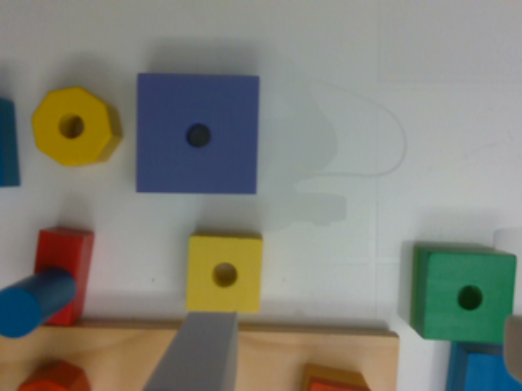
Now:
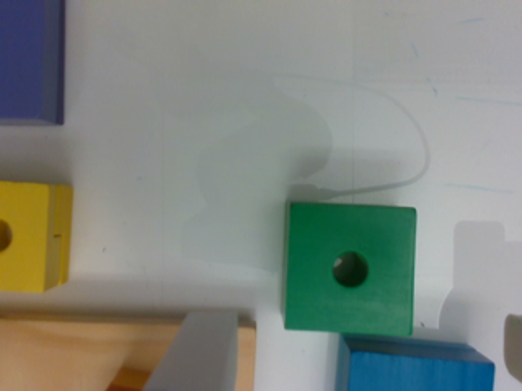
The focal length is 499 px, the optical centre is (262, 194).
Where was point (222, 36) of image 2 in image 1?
[368, 126]
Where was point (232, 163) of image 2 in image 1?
[374, 217]
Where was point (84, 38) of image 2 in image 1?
[269, 129]
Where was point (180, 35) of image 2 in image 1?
[337, 126]
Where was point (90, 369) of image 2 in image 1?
[284, 364]
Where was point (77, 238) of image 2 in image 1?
[265, 272]
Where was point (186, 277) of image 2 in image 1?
[342, 299]
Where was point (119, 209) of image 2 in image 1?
[294, 251]
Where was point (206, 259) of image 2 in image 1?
[356, 286]
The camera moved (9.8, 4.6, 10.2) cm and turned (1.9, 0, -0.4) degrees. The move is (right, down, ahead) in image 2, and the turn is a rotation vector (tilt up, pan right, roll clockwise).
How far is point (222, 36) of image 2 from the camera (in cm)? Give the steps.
Same point in image 1: (368, 126)
Lens distortion: small
Corrected for the turn = (368, 126) rotated by (-1.9, 0, 0.4) degrees = (368, 144)
Parallax in x = 368 - 222 = 146 px
Pixels from centre = 368 - 262 = 106 px
Depth = (focal length * move right - pixels from centre * move ahead) / parallax = (499 * 9.8 - 106 * 10.2) / 146 = (4890.2 - 1081.2) / 146 = 3809 / 146 = 26.1 cm
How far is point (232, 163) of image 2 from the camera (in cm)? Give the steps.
Same point in image 1: (374, 217)
Lens distortion: small
Corrected for the turn = (374, 217) rotated by (-1.9, 0, 0.4) degrees = (374, 234)
Parallax in x = 374 - 232 = 142 px
Pixels from centre = 374 - 262 = 112 px
Depth = (focal length * move right - pixels from centre * move ahead) / parallax = (499 * 9.8 - 112 * 10.2) / 142 = (4890.2 - 1142.4) / 142 = 3747.8 / 142 = 26.4 cm
